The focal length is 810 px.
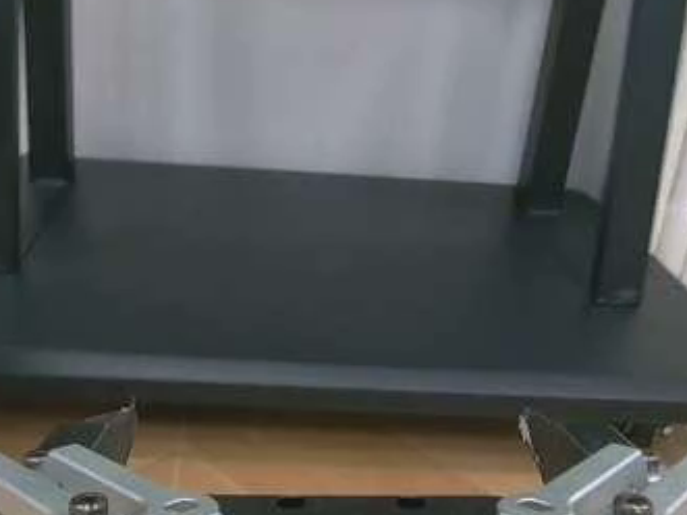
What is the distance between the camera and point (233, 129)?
95.2 cm

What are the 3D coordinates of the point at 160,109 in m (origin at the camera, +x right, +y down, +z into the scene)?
(-0.214, -0.174, 0.936)

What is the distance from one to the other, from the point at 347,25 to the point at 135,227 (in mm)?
344

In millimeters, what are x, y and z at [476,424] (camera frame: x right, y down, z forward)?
(108, 137, 678)

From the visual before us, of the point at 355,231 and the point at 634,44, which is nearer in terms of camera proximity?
the point at 634,44

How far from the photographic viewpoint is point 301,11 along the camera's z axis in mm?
902

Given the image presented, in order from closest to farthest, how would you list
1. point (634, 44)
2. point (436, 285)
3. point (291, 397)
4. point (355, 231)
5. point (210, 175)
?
point (291, 397)
point (634, 44)
point (436, 285)
point (355, 231)
point (210, 175)

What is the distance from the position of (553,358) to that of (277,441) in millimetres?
219

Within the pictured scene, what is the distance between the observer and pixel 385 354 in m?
0.604

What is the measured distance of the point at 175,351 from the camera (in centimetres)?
57.2

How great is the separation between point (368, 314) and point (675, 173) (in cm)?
38.9

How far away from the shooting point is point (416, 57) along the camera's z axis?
0.932 meters

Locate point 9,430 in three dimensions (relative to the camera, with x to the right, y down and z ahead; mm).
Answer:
(-253, 131, 602)

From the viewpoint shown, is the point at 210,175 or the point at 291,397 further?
the point at 210,175

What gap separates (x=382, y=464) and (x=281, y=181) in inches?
15.09

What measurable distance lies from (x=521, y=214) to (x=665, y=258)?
15.3 cm

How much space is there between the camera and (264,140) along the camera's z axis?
96.0cm

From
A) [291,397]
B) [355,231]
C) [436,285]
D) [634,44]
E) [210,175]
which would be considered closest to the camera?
[291,397]

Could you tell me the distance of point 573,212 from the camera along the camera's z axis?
0.903 meters

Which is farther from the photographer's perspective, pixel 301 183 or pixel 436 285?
pixel 301 183

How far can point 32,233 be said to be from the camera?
713mm

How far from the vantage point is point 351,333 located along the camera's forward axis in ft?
2.047

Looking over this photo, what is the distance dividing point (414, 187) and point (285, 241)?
0.734 feet
